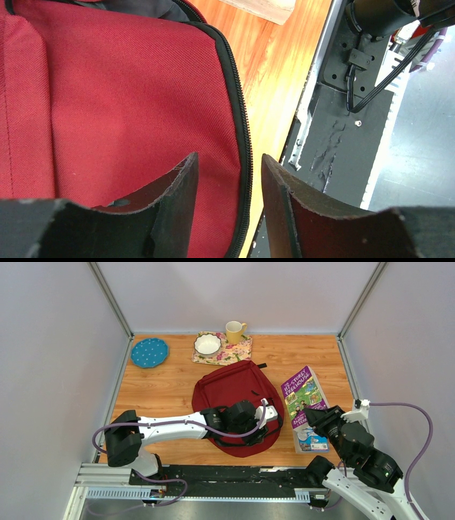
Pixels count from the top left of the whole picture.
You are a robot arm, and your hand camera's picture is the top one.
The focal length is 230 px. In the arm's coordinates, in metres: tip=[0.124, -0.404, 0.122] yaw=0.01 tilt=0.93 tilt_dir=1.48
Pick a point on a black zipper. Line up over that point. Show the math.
Black zipper: pixel (244, 123)
Going straight down, the gripper lands at: (228, 157)
Offset right in the image ≈ 0.008 m
Offset up in the image ≈ 0.022 m
Image right, in the arm's axes = (cos(yaw), sin(yaw)) = (cos(0.01), sin(0.01)) = (1.000, 0.010)
Image up, in the arm's axes = (-sin(yaw), cos(yaw)) = (-0.010, 1.000)
Move = offset right * image right + offset up * image up = 0.008 * (1.000, 0.010) + 0.022 * (-0.010, 1.000) = (0.008, 0.022) m
New position = tip + move = (0.124, -0.404) + (0.008, 0.022) = (0.132, -0.382) m
Distance to move = sqrt(0.008^2 + 0.022^2) = 0.023 m
Lined up before moving (within 0.02 m)? 0.023 >= 0.02, so no
